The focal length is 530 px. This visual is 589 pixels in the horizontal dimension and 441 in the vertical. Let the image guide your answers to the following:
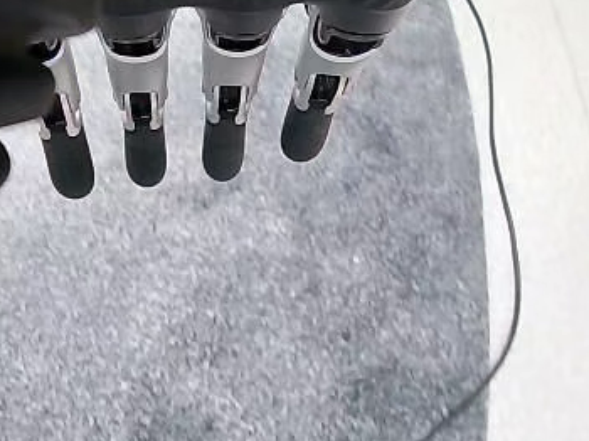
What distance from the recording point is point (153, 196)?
2.060 feet

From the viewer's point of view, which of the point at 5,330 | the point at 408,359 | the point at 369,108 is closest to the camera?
the point at 5,330

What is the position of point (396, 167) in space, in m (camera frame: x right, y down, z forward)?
(0.124, -0.065, 0.738)

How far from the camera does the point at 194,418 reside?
20.29 inches

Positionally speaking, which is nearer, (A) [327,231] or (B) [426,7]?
(A) [327,231]

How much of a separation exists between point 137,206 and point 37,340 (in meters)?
0.197

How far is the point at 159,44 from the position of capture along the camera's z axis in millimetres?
131

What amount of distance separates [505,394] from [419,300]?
128 mm

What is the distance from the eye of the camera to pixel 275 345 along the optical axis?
0.575 m

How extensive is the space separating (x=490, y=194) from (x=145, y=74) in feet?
2.193

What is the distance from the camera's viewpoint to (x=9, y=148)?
1.972 feet

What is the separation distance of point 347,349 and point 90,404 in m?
0.282

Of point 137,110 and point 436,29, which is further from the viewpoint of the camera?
point 436,29

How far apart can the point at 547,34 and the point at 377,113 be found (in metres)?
0.333

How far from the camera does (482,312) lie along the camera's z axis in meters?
0.652

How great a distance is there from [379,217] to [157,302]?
292mm

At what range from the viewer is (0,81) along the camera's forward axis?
0.059 meters

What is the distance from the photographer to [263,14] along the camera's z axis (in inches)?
4.44

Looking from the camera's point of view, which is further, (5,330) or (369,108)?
(369,108)

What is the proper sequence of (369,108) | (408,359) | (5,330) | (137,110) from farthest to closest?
(369,108) > (408,359) > (5,330) > (137,110)

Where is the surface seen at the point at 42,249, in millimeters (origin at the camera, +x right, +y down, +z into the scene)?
(-279, 30, 553)

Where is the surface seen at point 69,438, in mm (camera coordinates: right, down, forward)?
(-217, 214, 471)

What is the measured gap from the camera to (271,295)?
0.603 meters
